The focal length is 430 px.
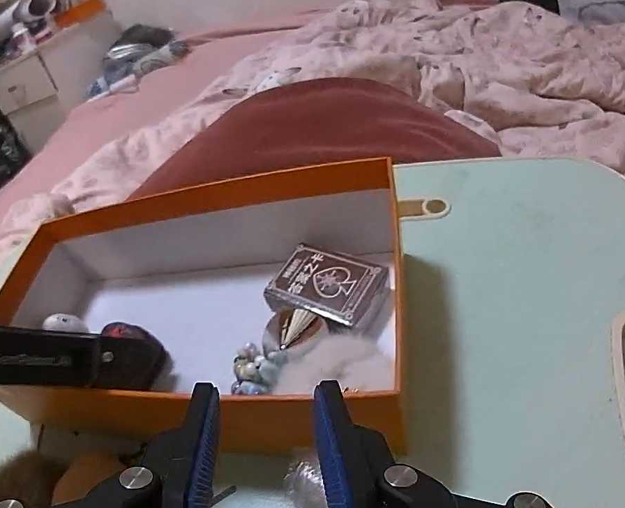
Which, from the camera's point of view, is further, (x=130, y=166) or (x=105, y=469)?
(x=130, y=166)

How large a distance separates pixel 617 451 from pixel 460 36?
897 mm

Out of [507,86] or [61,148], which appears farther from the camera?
[61,148]

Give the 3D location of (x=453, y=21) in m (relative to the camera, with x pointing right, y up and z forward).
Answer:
(0.344, 0.547, 0.874)

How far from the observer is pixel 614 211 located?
23.6cm

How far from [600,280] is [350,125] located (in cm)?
23.6

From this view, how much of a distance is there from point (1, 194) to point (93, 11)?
0.81 meters

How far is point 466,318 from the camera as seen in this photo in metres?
0.21

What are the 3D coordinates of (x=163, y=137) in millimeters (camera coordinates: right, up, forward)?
(-260, 212, 715)

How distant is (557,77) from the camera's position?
61.4 centimetres

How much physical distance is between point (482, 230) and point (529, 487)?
154 millimetres

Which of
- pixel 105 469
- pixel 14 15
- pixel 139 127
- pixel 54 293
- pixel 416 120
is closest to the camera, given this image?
pixel 105 469

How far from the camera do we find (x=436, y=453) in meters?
0.17

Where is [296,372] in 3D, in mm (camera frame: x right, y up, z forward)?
(-7, -57, 201)

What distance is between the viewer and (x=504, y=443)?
0.529ft

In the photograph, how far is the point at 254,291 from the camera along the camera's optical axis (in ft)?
0.84

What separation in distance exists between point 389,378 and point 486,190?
15.7 centimetres

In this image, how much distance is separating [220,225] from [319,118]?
16.2cm

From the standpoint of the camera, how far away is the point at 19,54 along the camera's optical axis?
45.04 inches

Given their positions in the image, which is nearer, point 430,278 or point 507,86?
point 430,278

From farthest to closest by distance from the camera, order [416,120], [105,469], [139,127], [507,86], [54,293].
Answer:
[139,127] > [507,86] > [416,120] > [54,293] > [105,469]

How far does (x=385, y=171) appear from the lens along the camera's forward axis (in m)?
0.22

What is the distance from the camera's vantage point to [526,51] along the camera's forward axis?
717 millimetres
